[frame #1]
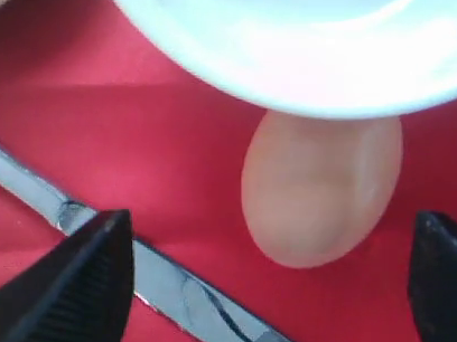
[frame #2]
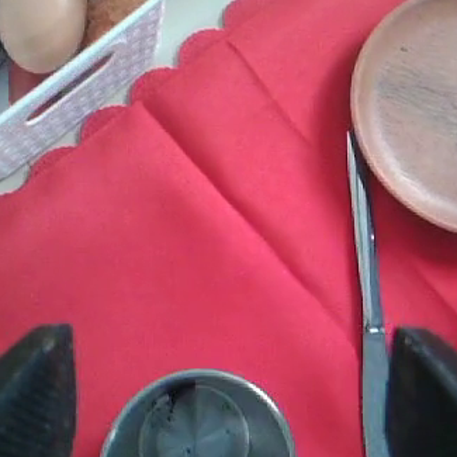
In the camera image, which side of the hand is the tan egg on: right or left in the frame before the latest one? Right.
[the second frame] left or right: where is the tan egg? Left.
